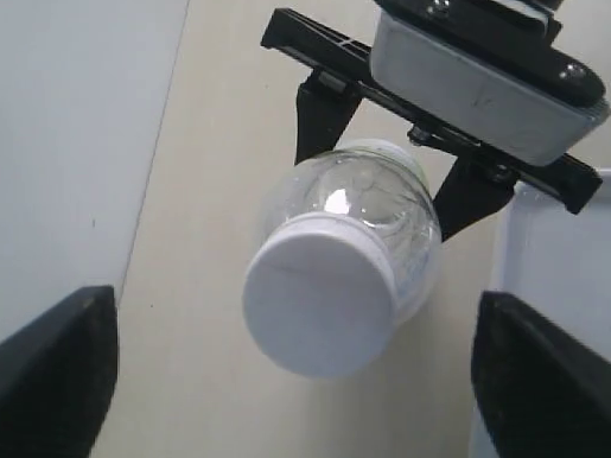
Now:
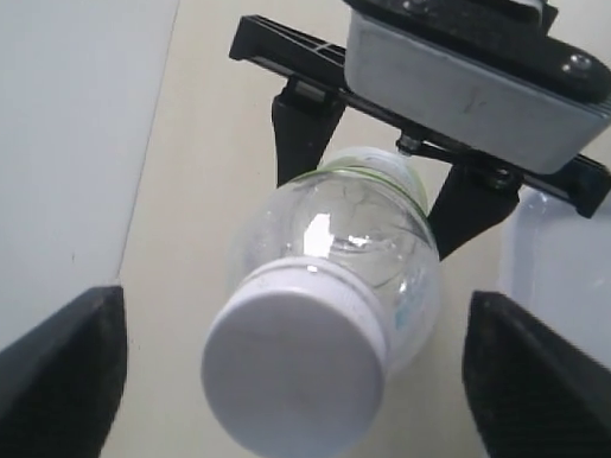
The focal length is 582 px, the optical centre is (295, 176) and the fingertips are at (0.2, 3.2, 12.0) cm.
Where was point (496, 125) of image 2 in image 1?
[500, 121]
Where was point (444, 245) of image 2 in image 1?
[445, 228]
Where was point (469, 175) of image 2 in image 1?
[471, 167]
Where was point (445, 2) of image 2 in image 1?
[463, 10]
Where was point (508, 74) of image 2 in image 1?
[513, 76]
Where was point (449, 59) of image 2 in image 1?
[463, 60]
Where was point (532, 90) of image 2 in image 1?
[532, 92]
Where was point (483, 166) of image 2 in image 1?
[484, 160]
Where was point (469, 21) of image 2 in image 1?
[483, 29]
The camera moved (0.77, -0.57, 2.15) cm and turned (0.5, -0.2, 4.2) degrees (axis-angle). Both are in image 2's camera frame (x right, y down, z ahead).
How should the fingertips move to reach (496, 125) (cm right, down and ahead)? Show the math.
In image 1: (500, 121)
Lens distortion: small, but the shift is too small to rely on once the turn is undone
Estimated depth: about 13.5 cm
Right of the camera = (x - centre x) * depth / focal length = (496 - 295) * 13.5 / 582 = 4.7 cm
Down from the camera = (y - centre y) * depth / focal length = (125 - 176) * 13.5 / 582 = -1.2 cm
From the fingertips = (right, down, depth) - fingertips = (4.7, -1.2, 13.5) - (0.2, 3.2, 12.0) = (4.5, -4.4, 1.5) cm
Between the fingers? no
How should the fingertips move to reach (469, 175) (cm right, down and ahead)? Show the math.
In image 1: (471, 167)
Lens distortion: small, but the shift is too small to rely on once the turn is undone
Estimated depth: about 19.1 cm
Right of the camera = (x - centre x) * depth / focal length = (469 - 295) * 19.1 / 582 = 5.7 cm
Down from the camera = (y - centre y) * depth / focal length = (175 - 176) * 19.1 / 582 = 0.0 cm
From the fingertips = (right, down, depth) - fingertips = (5.7, 0.0, 19.1) - (0.2, 3.2, 12.0) = (5.5, -3.2, 7.1) cm
Between the fingers? no
